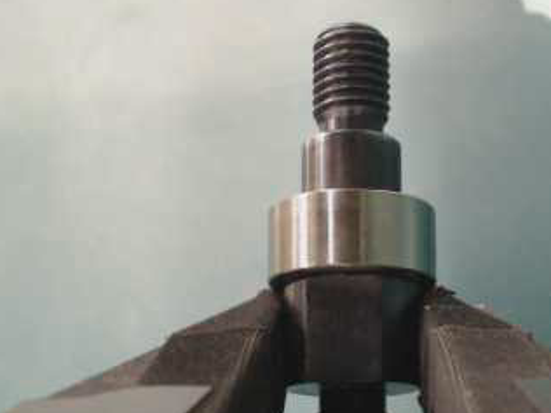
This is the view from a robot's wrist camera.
Seen from the camera, of the spot at (x=255, y=338) and the spot at (x=516, y=162) the further one is the spot at (x=516, y=162).
From where the picture was taken, the spot at (x=77, y=319) is about 0.27 m away.
The scene depth at the spot at (x=91, y=260) is 0.27 m.
The range from the camera to the spot at (x=466, y=154) is 0.26 m.
Along the camera's viewing axis, the spot at (x=497, y=37) is 0.28 m out.
